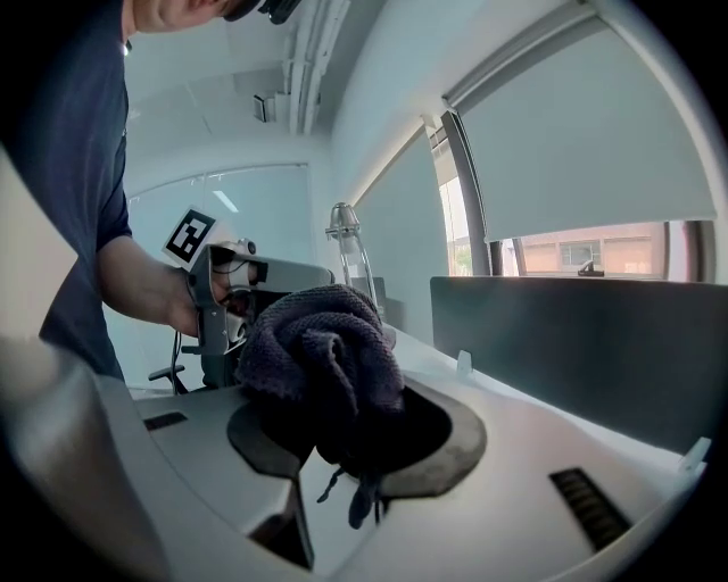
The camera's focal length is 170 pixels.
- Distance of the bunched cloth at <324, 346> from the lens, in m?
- roughly 0.071 m
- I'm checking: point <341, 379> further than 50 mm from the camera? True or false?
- true
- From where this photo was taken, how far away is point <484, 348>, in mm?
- roughly 343 mm
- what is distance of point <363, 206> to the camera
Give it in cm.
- roughly 141.5 cm
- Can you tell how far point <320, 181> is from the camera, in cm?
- roughly 174.5 cm
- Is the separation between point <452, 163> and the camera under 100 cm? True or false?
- true
